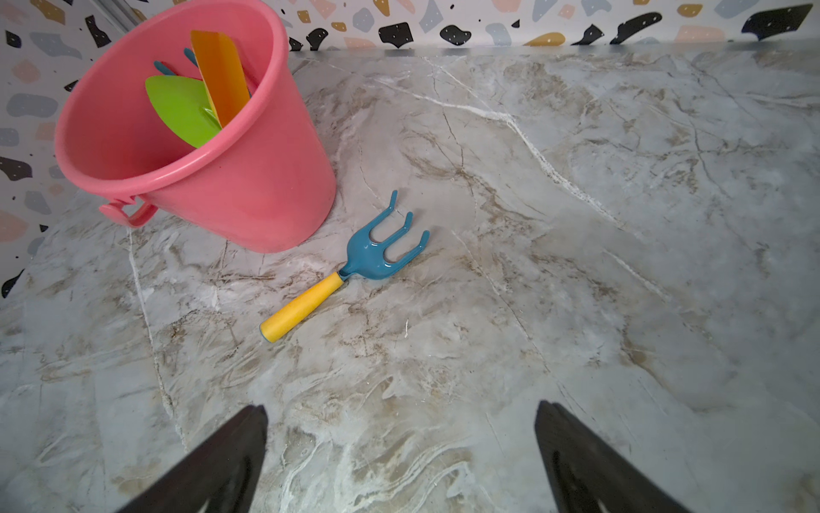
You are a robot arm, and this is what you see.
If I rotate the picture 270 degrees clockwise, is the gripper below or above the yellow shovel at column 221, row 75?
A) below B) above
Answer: B) above
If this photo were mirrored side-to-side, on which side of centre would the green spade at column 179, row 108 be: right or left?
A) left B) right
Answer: B) right
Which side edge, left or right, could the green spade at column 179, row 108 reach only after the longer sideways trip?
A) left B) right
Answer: B) right
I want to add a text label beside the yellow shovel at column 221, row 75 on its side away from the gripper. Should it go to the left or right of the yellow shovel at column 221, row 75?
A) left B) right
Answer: A) left
